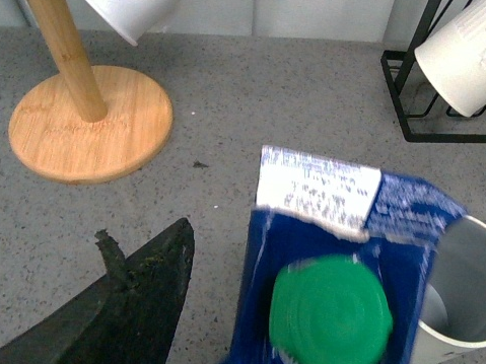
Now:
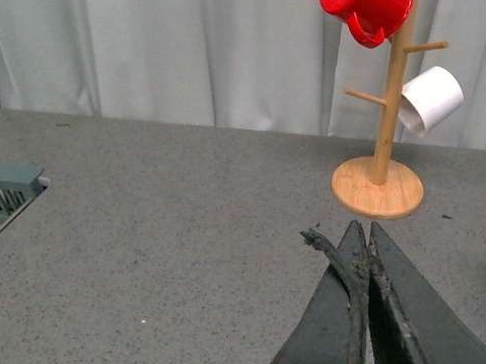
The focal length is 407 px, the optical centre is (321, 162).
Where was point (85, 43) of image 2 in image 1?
out of view
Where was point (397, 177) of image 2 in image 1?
[130, 103]
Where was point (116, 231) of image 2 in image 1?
out of view
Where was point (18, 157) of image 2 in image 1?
out of view
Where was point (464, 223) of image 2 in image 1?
[225, 173]
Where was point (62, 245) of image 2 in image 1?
out of view
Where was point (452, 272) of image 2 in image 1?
hidden
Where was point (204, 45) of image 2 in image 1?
out of view
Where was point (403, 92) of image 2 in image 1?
out of view
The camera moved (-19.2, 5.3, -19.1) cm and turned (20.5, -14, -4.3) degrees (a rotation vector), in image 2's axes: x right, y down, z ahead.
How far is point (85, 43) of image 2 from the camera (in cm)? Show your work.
In image 1: out of view, so can't triangulate
Depth ≈ 64.9 cm
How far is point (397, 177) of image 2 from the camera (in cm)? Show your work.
In image 1: (130, 103)
Lens distortion: small
Without the rotation = (130, 103) rotated by (-20.5, 14, 4.3) degrees = (240, 240)
Disparity in x = 240 - 397 = -157 px
Pixels from centre = 240 - 321 = -81 px
Depth = (focal length × move right - pixels from centre × move ahead) / disparity = (407 × (-19.2) - (-81) × (-19.1)) / (-157) = (-7814.4 - 1547.1) / (-157) = -9361.5 / (-157) = 59.6 cm
